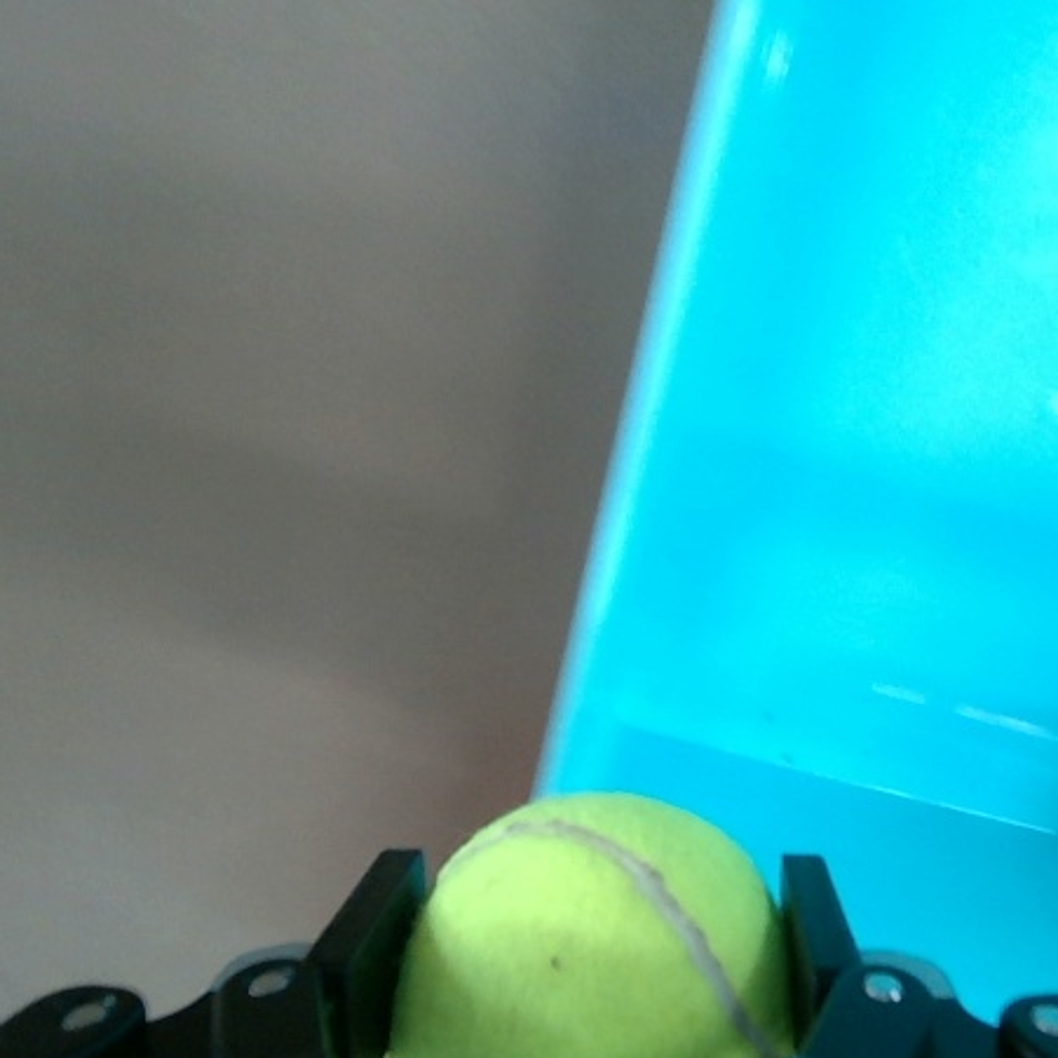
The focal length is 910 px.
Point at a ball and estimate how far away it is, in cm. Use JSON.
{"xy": [594, 962], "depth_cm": 12.4}
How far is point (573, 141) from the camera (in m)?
0.261
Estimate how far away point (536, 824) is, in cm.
14.5
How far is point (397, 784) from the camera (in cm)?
34.8
